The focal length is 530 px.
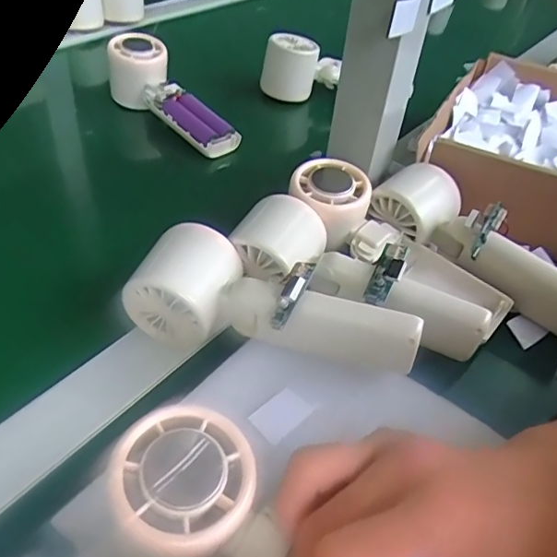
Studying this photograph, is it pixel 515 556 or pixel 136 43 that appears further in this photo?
pixel 136 43

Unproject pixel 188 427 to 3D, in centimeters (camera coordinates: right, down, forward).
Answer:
(-3.6, 6.0, 21.7)

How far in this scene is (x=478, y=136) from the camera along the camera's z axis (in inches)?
18.30

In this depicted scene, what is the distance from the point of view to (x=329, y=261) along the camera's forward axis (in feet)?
1.088

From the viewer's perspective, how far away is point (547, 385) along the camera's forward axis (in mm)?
324

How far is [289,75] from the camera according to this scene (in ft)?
1.844

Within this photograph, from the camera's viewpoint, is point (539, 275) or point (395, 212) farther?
point (395, 212)

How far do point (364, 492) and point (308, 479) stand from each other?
0.023 meters

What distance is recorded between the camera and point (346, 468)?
0.680 ft

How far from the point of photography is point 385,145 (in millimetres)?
412

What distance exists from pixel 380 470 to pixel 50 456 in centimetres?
17.4

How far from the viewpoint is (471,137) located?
46.0 centimetres

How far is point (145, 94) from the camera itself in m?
0.513

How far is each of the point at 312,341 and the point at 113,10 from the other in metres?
0.575

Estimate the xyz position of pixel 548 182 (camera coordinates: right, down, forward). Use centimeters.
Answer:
(18.9, -6.8, 37.3)

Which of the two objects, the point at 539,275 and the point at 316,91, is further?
the point at 316,91

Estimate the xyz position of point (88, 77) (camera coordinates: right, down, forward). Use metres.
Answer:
(-0.237, -0.251, 0.668)

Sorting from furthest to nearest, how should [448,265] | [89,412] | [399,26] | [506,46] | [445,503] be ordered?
[506,46]
[448,265]
[399,26]
[89,412]
[445,503]

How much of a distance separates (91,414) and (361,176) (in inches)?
9.07

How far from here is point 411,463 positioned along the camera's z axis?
198 mm

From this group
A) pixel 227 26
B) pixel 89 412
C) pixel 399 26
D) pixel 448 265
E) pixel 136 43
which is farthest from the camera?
pixel 227 26

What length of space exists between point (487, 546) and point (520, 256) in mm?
216
